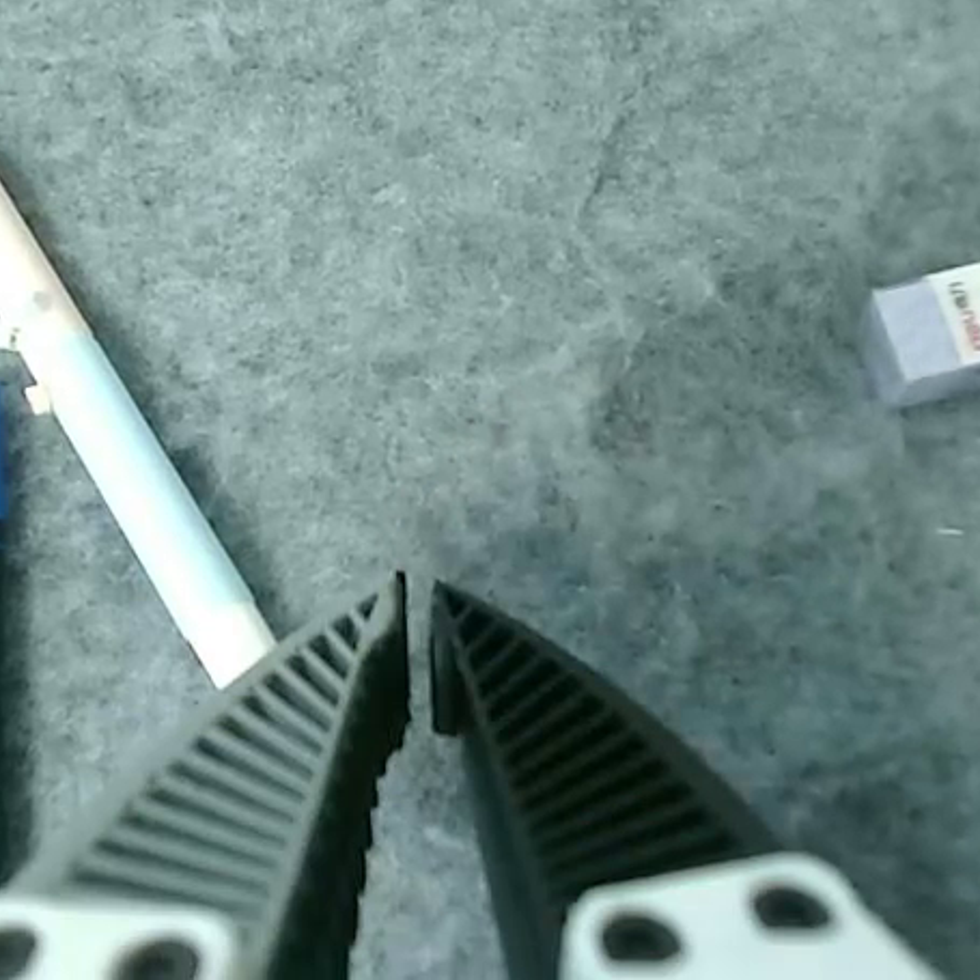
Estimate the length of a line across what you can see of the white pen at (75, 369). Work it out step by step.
Physical size ≈ 1.6 cm
Edge pixels: (29, 397), (105, 351)
Apparent size = sqrt((105 - 29)^2 + (397 - 351)^2) = 89 px
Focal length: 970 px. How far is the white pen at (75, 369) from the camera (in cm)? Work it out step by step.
Distance from the camera = focal length * physical size / apparent size = 970 * 1.6 / 89 = 17.4 cm
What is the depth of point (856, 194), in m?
0.17
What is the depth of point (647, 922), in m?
0.07
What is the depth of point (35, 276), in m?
0.18
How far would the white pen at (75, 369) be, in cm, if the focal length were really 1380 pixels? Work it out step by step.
Distance from the camera = focal length * physical size / apparent size = 1380 * 1.6 / 89 = 24.8 cm
